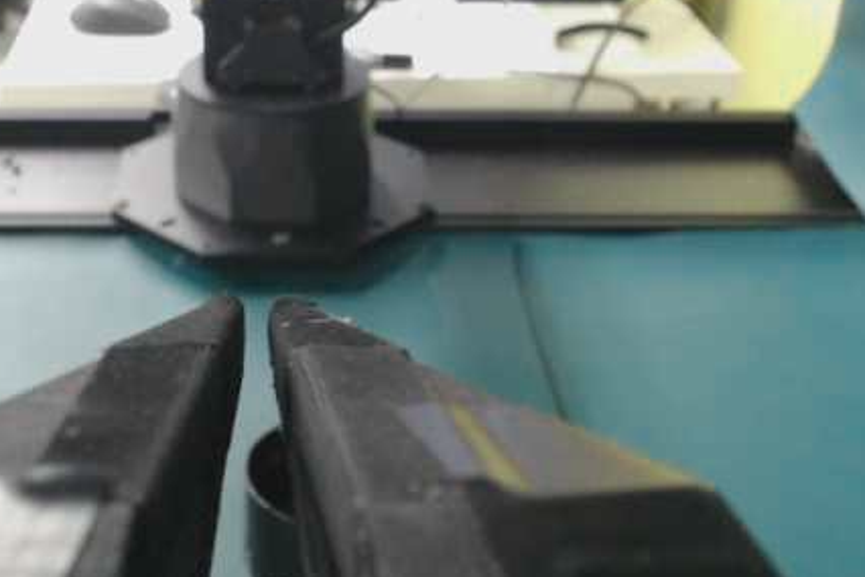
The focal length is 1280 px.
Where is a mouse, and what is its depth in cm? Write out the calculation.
Location: (122, 11)
Opposite edges: (74, 12), (167, 12)
Size in the image = 167 - 74 = 93 px
Actual size: about 9.7 cm
Distance = focal length * actual size / size in the image = 1280 * 9.7 / 93 = 133.5 cm
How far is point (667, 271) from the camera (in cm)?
80.7
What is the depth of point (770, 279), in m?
0.80
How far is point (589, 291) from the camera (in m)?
0.78
